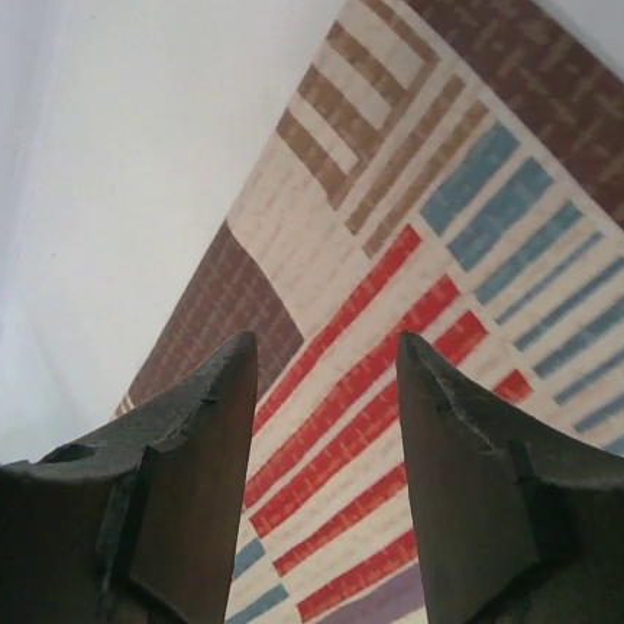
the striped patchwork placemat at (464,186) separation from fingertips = 87 millimeters
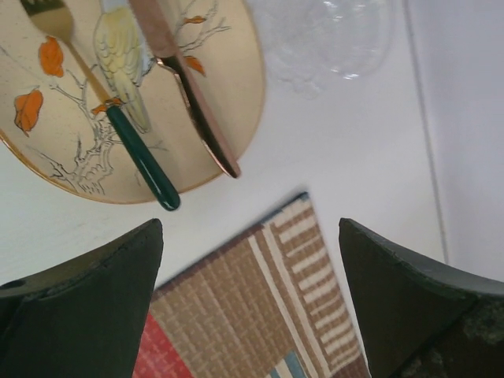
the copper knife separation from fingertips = 162 millimeters
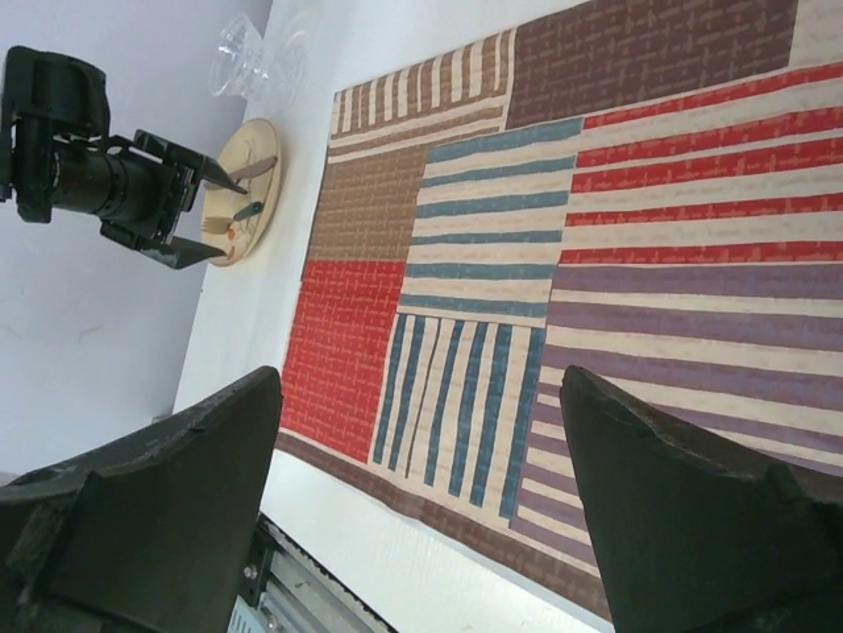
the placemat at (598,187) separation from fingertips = 235 millimeters
